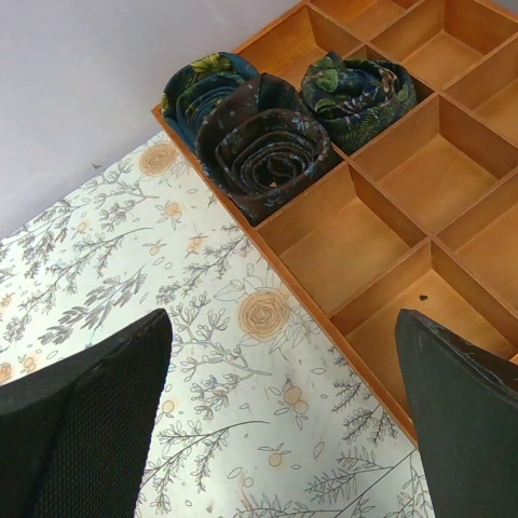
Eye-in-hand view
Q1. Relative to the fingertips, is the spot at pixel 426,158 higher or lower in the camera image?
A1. In the camera image, the spot at pixel 426,158 appears higher than the fingertips.

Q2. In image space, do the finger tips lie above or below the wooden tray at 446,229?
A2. The finger tips appear below the wooden tray at 446,229 in the image.

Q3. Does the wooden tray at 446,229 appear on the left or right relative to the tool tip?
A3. I'm going with right.

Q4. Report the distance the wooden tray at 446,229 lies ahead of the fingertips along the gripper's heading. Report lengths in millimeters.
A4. About 124 millimeters along the axis.

